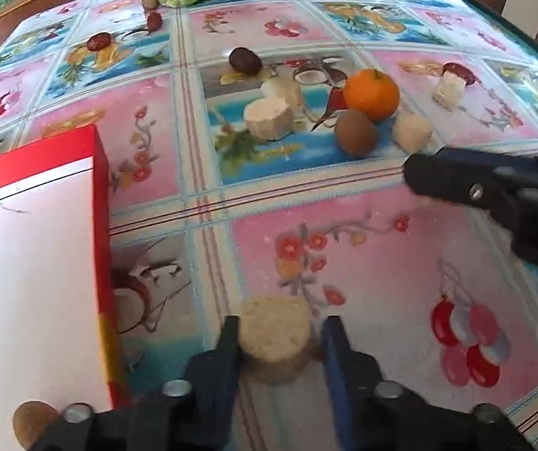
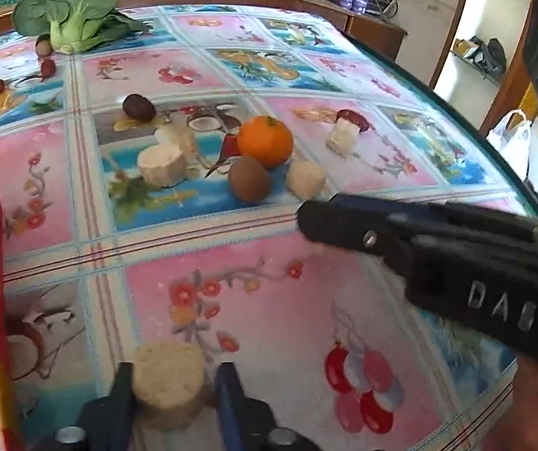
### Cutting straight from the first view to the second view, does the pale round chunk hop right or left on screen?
left

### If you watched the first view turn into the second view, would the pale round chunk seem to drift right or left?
left

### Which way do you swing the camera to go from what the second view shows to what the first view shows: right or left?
left

